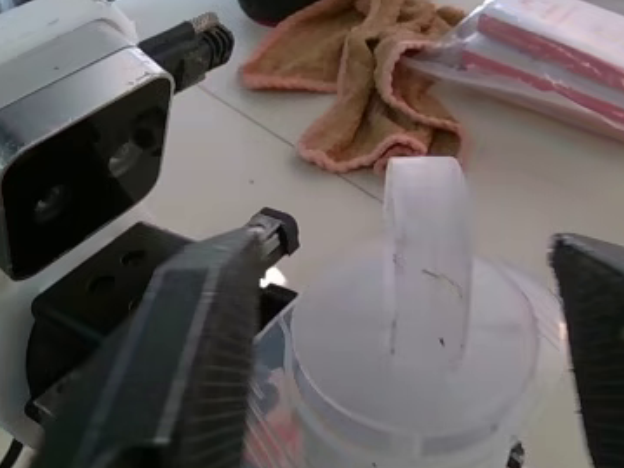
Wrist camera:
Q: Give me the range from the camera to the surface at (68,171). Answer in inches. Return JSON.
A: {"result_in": 4.9}
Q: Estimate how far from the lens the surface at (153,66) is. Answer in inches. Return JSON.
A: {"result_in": 5.1}
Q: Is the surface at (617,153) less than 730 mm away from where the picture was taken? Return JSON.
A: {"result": true}
